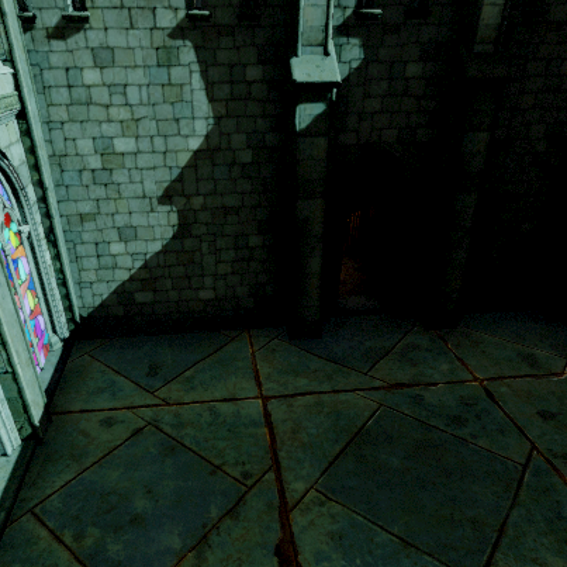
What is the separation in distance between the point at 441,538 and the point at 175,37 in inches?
358

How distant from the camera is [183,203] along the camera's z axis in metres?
9.36

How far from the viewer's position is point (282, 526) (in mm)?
6036

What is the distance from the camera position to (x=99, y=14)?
25.7 feet

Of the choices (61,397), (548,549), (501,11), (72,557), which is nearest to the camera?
(72,557)

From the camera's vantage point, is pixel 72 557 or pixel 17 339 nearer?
pixel 72 557

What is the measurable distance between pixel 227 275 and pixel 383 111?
15.2 ft

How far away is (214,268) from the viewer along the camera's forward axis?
10.0 m

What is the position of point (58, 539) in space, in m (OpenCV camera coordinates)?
(-3.04, 3.46, 5.63)

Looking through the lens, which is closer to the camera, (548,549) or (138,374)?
(548,549)

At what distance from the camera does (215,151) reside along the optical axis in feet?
29.8

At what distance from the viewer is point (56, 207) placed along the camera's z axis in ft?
29.0

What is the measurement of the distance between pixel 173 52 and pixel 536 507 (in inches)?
371

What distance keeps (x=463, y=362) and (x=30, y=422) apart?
8319 mm

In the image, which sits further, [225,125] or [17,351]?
[225,125]

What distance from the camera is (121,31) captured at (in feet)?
26.3

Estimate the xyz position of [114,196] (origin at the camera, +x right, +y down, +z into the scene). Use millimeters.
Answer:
(-3470, -1766, 9027)

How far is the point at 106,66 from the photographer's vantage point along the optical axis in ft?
26.8

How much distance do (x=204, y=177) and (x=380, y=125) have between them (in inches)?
146

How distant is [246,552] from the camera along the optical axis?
18.6ft

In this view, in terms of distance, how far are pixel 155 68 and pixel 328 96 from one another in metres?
3.21

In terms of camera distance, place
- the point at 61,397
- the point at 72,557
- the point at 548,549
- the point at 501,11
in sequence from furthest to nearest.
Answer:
the point at 501,11
the point at 61,397
the point at 548,549
the point at 72,557

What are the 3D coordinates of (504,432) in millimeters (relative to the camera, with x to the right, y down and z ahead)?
(3715, 2556, 7886)
